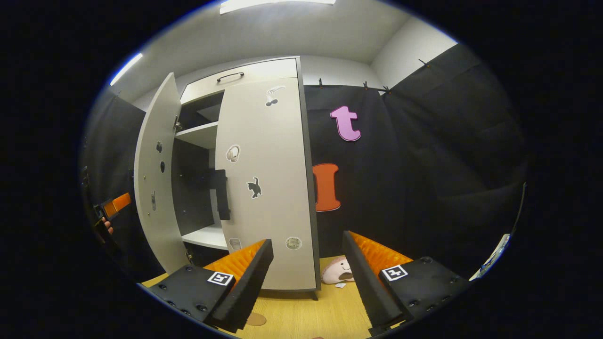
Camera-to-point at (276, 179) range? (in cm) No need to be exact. Approx. 39 cm.
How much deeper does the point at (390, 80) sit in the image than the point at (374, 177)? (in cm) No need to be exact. Approx. 35 cm.
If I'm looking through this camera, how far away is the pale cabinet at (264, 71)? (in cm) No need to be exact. Approx. 43 cm.
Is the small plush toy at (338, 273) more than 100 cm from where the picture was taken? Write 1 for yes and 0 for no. 0
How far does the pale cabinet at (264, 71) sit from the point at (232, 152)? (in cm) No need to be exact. Approx. 37 cm.
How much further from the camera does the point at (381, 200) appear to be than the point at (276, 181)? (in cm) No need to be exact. Approx. 50 cm.
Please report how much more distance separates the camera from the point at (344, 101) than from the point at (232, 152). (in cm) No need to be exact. Approx. 56 cm.
